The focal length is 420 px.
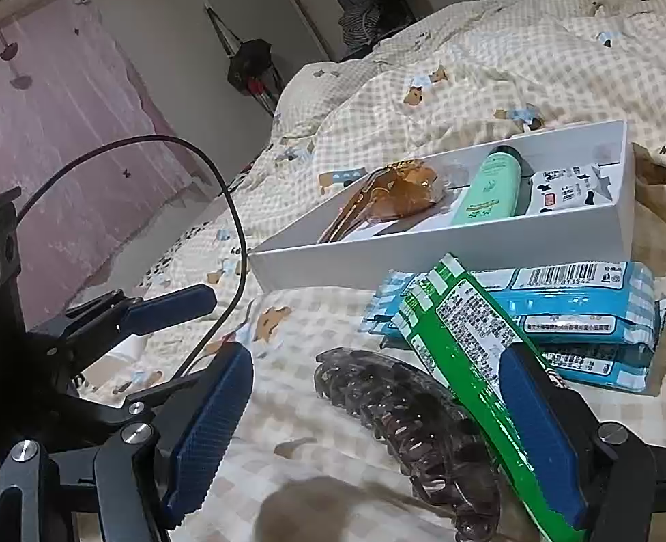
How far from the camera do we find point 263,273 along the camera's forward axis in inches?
12.61

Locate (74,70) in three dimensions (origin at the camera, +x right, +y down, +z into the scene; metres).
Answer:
(-1.189, -0.850, 1.468)

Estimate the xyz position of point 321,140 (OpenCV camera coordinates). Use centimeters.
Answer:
(-2.1, -20.1, 63.2)

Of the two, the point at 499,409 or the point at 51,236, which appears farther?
the point at 51,236

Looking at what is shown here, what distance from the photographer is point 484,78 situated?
456 millimetres

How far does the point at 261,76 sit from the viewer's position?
2212mm

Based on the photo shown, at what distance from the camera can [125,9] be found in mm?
1659

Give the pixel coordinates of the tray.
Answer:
(435, 251)

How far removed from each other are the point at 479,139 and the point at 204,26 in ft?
7.323

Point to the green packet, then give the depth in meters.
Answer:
(473,370), 0.141 meters

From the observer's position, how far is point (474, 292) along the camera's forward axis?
0.162m

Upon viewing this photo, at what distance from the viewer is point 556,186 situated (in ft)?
0.795

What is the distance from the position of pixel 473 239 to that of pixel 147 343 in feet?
1.729

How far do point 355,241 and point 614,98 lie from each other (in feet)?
0.990

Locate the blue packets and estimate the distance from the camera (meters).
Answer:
(582,316), 0.126 meters

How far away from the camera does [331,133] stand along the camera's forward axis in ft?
2.062

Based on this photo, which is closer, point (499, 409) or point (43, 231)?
point (499, 409)

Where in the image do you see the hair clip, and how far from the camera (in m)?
(413, 439), 0.129 m

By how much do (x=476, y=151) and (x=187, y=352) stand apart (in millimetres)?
391

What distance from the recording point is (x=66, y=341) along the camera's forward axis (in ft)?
0.626

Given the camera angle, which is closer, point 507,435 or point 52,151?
point 507,435
